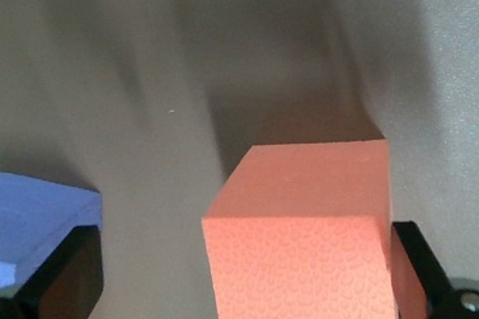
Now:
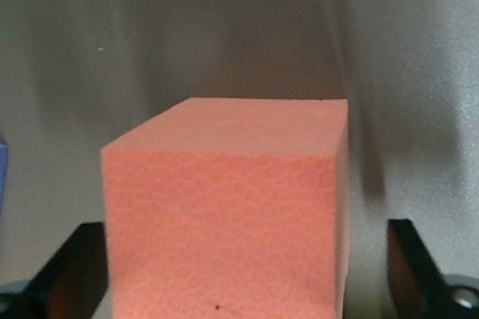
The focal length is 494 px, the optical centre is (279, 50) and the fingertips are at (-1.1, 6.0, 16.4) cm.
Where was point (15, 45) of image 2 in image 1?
[98, 110]
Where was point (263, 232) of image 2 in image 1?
[335, 274]
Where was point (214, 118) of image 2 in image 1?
[279, 174]
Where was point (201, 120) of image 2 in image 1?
[269, 175]
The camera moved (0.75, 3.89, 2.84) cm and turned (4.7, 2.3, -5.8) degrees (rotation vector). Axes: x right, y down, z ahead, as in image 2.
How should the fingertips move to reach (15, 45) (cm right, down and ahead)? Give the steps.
In image 1: (98, 110)
Lens distortion: small
With the camera's turn undone = (98, 110) rotated by (-4.7, -2.3, 5.8) degrees = (65, 133)
Shift in y = 133 - 45 = 88 px
Pixels from centre = 133 - 50 = 83 px
Depth = (focal length × move down - pixels from centre × move ahead) / shift = (494 × 3.89 - 83 × 2.84) / 88 = (1921.66 - 235.72) / 88 = 1685.94 / 88 = 19.2 cm
Right of the camera = (x - centre x) × depth / focal length = (15 - 279) × 19.2 / 494 = -10.3 cm
Down from the camera = (y - centre y) × depth / focal length = (45 - 50) × 19.2 / 494 = -0.2 cm
From the fingertips = (right, down, depth) - fingertips = (-10.3, -0.2, 19.2) - (-1.1, 6.0, 16.4) = (-9.2, -6.2, 2.8) cm
Between the fingers? no
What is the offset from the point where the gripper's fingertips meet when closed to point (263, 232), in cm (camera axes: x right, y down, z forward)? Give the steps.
In image 1: (335, 274)
Lens distortion: small
With the camera's turn undone = (335, 274) rotated by (-4.7, -2.3, 5.8) degrees = (291, 328)
Shift in y = 328 - 232 = 96 px
Pixels from centre = 328 - 50 = 278 px
Depth = (focal length × move down - pixels from centre × move ahead) / shift = (494 × 3.89 - 278 × 2.84) / 96 = (1921.66 - 789.52) / 96 = 1132.14 / 96 = 11.8 cm
Right of the camera = (x - centre x) × depth / focal length = (263 - 279) × 11.8 / 494 = -0.4 cm
Down from the camera = (y - centre y) × depth / focal length = (232 - 50) × 11.8 / 494 = 4.3 cm
From the fingertips = (right, down, depth) - fingertips = (-0.4, 4.3, 11.8) - (-1.1, 6.0, 16.4) = (0.7, -1.7, -4.6) cm
Between the fingers? no
